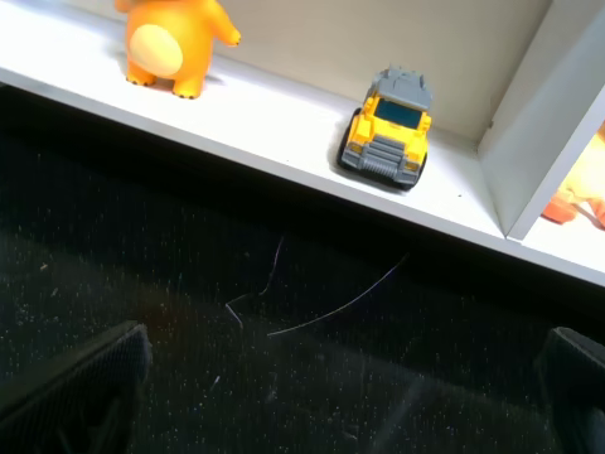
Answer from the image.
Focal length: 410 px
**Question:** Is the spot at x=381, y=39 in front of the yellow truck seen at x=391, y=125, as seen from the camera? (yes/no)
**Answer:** No

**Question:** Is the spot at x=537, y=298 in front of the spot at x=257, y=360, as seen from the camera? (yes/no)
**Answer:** No

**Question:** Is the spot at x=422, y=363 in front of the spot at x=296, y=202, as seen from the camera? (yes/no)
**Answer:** Yes

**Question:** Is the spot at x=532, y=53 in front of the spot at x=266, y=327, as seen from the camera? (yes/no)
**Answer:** No

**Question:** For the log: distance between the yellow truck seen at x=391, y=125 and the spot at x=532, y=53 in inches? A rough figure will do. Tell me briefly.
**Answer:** The yellow truck seen at x=391, y=125 and the spot at x=532, y=53 are 8 inches apart.

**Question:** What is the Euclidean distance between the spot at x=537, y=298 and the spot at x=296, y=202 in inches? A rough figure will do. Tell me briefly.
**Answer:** The real-world distance between the spot at x=537, y=298 and the spot at x=296, y=202 is approximately 10 inches.

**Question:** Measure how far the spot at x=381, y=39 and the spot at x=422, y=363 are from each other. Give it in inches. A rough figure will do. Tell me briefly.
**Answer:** Taking depth into account, the spot at x=381, y=39 and the spot at x=422, y=363 are 13 inches apart.

